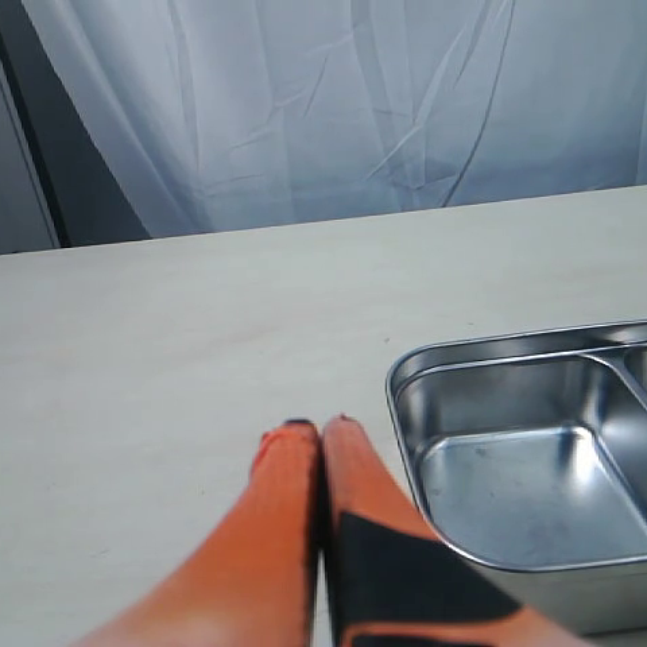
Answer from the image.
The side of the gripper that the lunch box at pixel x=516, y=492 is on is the right.
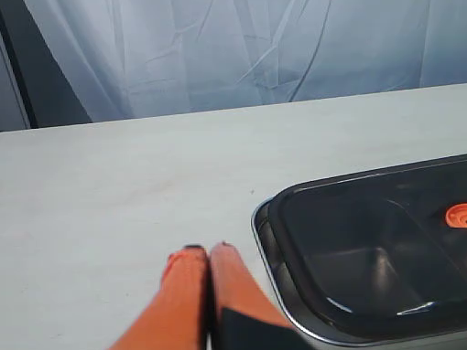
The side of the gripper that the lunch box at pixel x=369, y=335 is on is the right.
